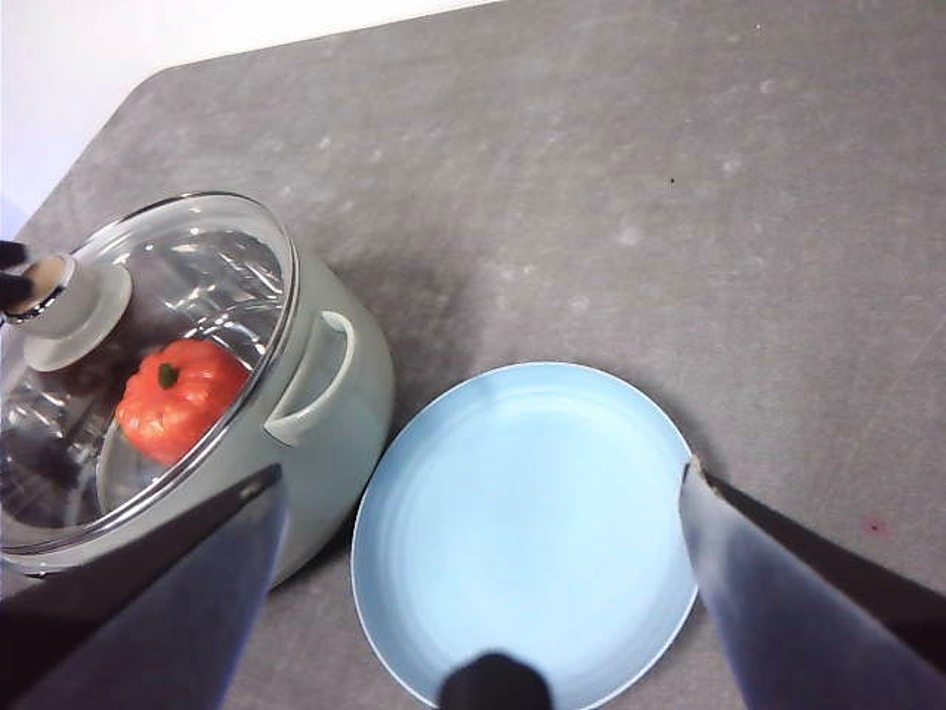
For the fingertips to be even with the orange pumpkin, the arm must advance 245 millimeters.
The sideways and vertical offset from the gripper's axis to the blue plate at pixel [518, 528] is 20 millimeters to the right and 161 millimeters down.
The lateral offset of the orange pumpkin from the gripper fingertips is 175 millimeters to the left.
